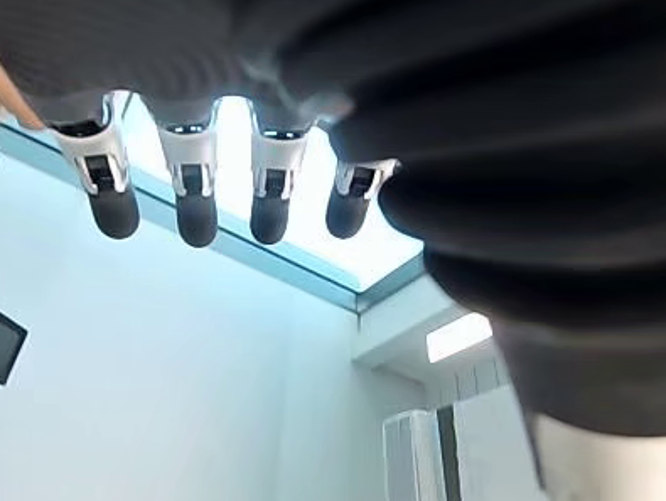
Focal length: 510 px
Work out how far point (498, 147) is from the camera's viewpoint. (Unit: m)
0.068 m

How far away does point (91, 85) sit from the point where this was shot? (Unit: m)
0.090 m

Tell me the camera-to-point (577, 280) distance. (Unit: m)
0.076 m

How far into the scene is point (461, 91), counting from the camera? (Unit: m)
0.065 m

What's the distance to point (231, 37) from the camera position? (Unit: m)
0.078 m

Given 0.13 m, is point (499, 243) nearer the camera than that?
yes

